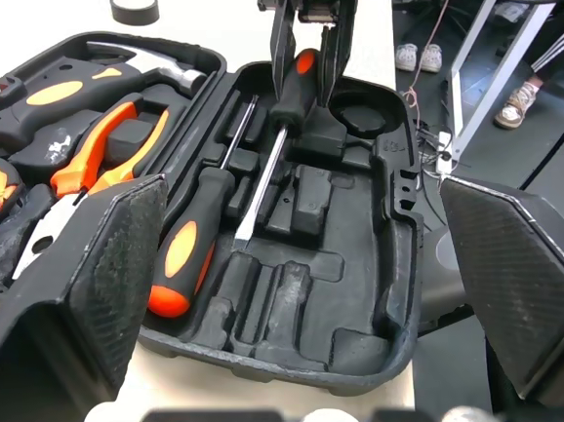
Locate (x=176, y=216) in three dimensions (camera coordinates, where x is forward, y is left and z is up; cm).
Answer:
(21.1, 5.8, -0.3)

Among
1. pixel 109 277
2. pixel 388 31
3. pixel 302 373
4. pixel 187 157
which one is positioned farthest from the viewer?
pixel 388 31

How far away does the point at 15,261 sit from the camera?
193 mm

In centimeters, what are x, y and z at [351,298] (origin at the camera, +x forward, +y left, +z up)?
(20.5, -3.7, -4.7)

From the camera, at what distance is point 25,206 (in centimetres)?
21.3

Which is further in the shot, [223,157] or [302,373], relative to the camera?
[223,157]

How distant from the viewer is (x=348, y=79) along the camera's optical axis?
1.009 ft

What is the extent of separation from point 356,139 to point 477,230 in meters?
0.200

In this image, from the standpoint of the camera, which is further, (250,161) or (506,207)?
(250,161)

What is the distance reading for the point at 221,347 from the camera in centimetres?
16.8

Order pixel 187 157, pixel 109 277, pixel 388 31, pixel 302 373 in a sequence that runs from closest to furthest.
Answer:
pixel 109 277 < pixel 302 373 < pixel 187 157 < pixel 388 31

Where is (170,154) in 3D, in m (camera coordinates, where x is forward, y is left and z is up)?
(0.233, 0.067, 0.034)

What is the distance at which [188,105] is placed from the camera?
11.13 inches

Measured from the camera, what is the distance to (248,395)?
0.595 ft

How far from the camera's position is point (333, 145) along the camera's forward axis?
26.5 cm

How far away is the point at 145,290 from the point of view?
83 millimetres

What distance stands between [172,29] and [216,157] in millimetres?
242

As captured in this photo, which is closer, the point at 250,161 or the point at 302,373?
the point at 302,373

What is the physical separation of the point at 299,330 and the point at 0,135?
21.0cm

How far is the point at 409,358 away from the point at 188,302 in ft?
0.339

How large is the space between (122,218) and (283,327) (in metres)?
0.123

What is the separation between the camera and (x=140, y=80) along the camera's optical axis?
11.50 inches

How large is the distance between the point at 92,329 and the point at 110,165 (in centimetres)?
21.0
